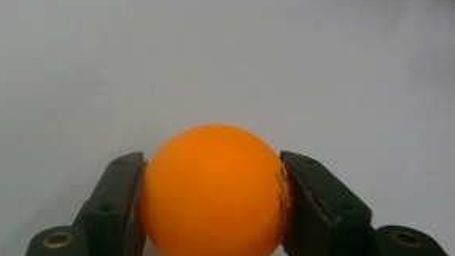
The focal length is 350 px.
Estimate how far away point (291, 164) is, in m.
0.083
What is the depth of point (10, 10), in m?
0.174
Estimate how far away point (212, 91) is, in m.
0.165
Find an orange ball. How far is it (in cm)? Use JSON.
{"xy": [213, 202], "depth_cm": 6.8}
